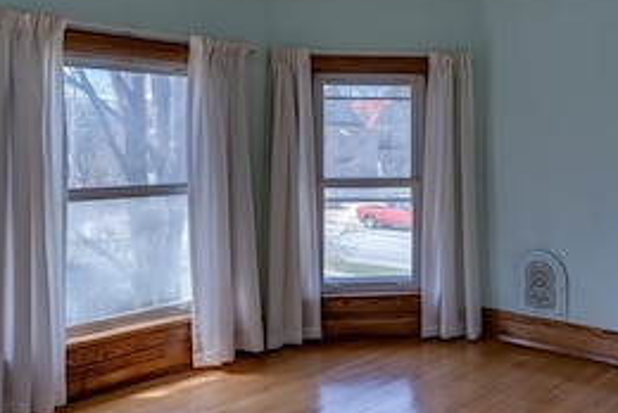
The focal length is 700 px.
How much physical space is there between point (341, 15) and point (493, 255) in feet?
6.30

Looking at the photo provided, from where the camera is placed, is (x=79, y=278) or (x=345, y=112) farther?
(x=345, y=112)

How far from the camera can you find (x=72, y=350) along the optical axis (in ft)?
12.3

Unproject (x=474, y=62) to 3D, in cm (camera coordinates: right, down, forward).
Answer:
(114, -99, 464)

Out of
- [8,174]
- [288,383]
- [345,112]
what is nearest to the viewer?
[8,174]

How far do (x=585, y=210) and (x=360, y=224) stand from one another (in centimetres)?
146

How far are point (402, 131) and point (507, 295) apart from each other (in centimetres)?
130

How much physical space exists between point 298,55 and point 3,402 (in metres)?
2.52

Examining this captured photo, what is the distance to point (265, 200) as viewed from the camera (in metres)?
4.58

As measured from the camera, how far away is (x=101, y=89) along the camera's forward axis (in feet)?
12.5

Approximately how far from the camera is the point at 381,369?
415 centimetres

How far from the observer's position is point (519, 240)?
4.56m

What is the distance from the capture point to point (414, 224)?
4.74 metres

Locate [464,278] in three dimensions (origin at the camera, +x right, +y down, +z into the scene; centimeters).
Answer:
(105, 47, 466)

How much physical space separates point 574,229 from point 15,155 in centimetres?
319

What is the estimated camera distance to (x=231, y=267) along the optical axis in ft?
14.1

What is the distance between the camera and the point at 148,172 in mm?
4035

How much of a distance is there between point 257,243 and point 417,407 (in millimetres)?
1521

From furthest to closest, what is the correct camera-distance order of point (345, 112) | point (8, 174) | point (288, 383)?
1. point (345, 112)
2. point (288, 383)
3. point (8, 174)

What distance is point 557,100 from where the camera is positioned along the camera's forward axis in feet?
14.1

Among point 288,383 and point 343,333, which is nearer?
point 288,383

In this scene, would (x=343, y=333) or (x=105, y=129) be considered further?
(x=343, y=333)

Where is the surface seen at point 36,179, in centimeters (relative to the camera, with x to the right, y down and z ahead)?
(-128, -14, 341)
